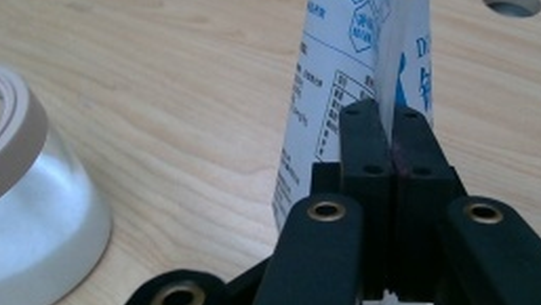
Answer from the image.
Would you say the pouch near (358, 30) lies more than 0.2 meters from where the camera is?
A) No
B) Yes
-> A) No
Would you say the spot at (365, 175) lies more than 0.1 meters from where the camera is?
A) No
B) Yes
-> A) No
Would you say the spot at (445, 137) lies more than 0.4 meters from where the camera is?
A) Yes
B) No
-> B) No
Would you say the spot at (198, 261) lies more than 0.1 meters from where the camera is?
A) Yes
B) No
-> A) Yes
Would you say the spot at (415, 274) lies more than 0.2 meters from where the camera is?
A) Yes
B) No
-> B) No
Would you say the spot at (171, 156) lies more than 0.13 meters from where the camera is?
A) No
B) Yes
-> B) Yes
